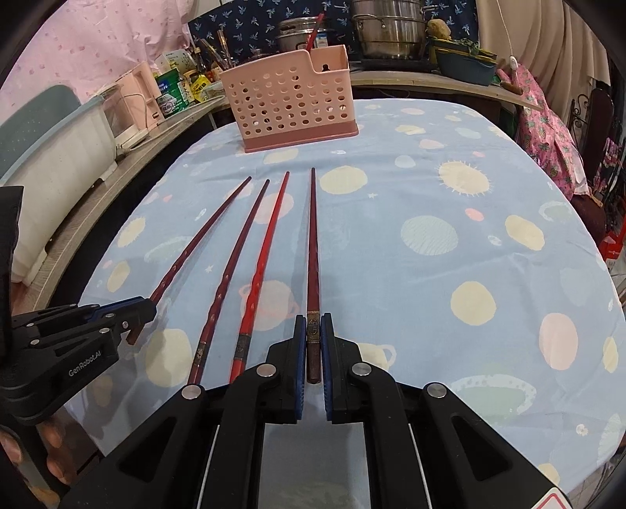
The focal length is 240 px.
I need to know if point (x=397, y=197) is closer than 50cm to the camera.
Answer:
yes
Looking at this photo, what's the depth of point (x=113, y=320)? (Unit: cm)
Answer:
10.6cm
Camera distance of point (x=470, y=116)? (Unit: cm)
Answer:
35.2cm
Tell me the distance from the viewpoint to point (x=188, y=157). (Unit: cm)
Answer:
42.4cm
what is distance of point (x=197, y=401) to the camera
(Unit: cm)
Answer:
5.6cm
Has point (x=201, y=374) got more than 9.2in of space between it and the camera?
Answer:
no
